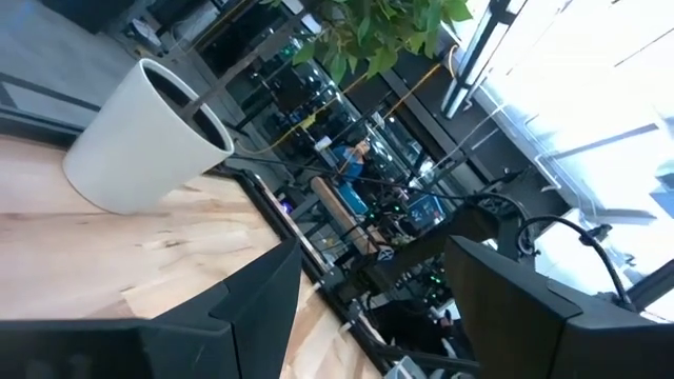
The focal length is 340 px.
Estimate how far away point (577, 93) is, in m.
3.453
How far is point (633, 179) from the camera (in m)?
3.605
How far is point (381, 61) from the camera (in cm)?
37.7
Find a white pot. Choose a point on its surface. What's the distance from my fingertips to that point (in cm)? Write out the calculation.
Where the fingertips would meet: at (372, 252), depth ≈ 11.0 cm
White pot: at (139, 152), depth ≈ 34.4 cm
Forward = object depth - fingertip depth = 34.4 - 11.0 = 23.4 cm
Right of the fingertips ≈ -21.4 cm
Down from the fingertips ≈ -6.1 cm
Distance = sqrt(forward^2 + right^2 + down^2) = sqrt(23.4^2 + (-21.4)^2 + (-6.1)^2) = 32.3 cm
